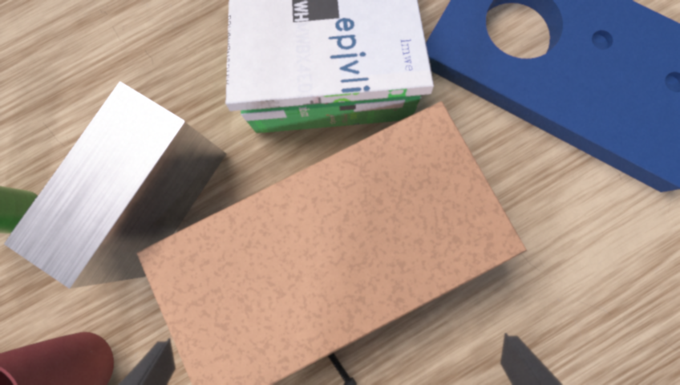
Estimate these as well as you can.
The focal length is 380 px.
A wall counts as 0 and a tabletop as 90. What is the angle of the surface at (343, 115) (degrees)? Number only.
0
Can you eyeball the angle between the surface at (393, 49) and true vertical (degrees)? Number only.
78
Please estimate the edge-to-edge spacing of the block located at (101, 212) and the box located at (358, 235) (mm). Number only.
6
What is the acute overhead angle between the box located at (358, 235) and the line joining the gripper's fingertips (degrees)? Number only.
26
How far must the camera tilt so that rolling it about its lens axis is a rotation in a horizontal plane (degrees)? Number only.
8
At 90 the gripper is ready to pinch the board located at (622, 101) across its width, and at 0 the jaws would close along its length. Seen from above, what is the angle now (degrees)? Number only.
31
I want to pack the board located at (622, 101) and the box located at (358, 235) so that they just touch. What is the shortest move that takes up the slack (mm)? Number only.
30
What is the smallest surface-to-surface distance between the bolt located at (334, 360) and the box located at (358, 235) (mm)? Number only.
5
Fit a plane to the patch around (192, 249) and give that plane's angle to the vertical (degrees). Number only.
90
